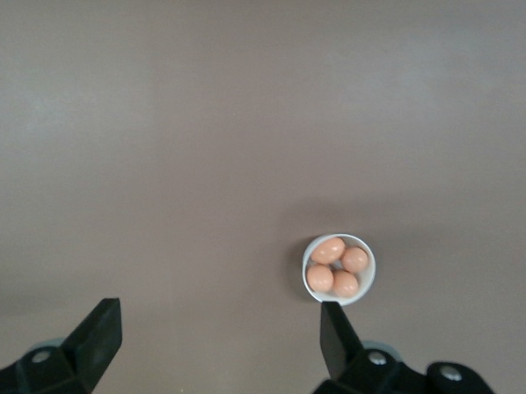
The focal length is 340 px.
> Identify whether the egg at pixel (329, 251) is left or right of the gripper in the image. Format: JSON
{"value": "right"}
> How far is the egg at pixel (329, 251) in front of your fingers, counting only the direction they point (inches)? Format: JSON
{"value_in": 14.5}
